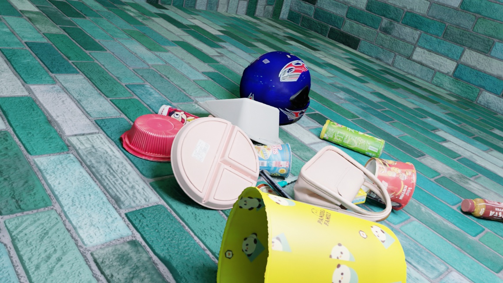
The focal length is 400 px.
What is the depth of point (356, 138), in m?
1.376
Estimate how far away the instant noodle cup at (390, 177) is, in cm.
110.1
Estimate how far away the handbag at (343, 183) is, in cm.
99.9
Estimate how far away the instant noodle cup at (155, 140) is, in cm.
108.8
